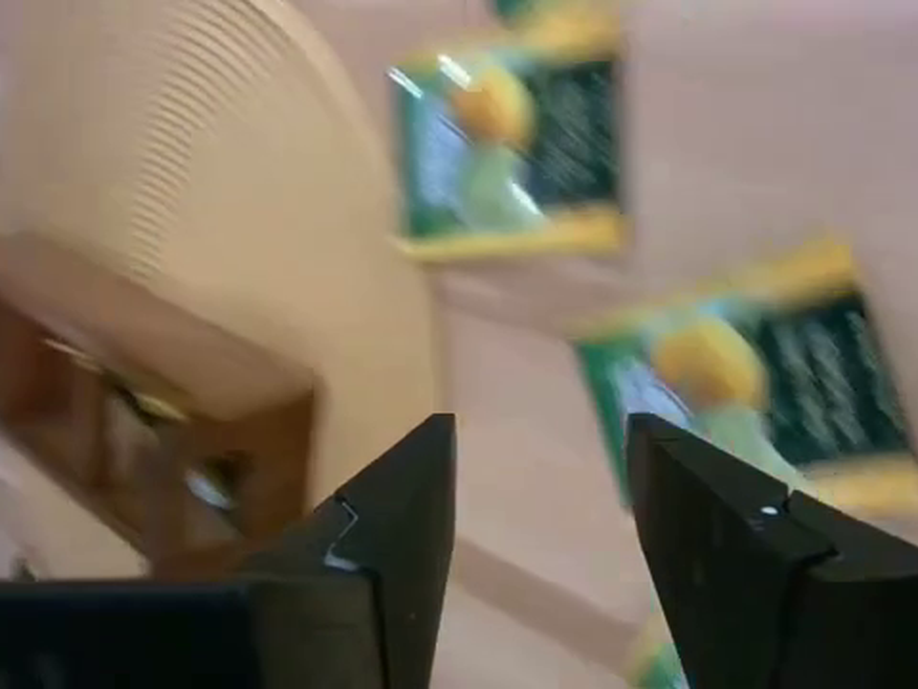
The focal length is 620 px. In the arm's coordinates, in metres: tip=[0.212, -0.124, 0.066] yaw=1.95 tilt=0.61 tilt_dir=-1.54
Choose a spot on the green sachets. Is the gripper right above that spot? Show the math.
Green sachets: at (756, 383)
Going straight down, the gripper lands at: (682, 377)
Offset right in the picture ~ 0.018 m
Offset up in the picture ~ 0.000 m
Picture right, in the arm's axes = (cos(yaw), sin(yaw)) = (cos(1.95), sin(1.95)) = (-0.370, 0.929)
Picture up, in the arm's axes = (-sin(yaw), cos(yaw)) = (-0.929, -0.370)
Move = offset right * picture right + offset up * picture up = 0.018 * (-0.370, 0.929) + 0.000 * (-0.929, -0.370) = (-0.007, 0.017) m
Target = tip + move = (0.212, -0.124) + (-0.007, 0.017) = (0.205, -0.107) m
Distance to move = sqrt((-0.007)**2 + 0.017**2) = 0.018 m
Lined up (within 0.02 m)? 0.018 < 0.02, so yes
